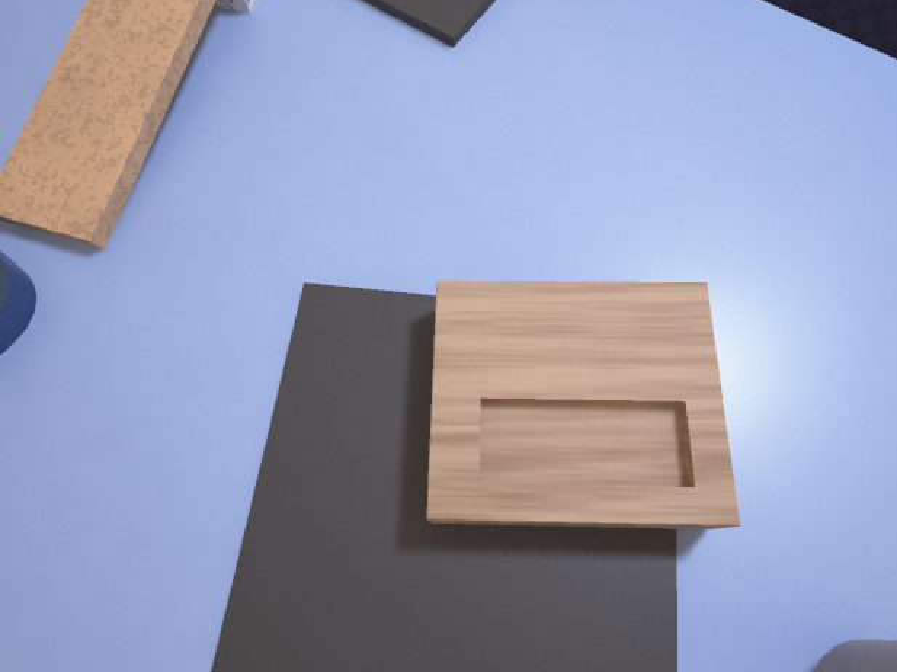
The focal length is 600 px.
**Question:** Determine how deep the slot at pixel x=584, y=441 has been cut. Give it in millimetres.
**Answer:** 8

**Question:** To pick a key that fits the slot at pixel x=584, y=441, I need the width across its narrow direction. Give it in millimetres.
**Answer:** 37

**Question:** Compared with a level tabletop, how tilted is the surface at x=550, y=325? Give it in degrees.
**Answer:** 0

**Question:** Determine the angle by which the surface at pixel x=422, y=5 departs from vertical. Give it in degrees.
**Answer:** 90

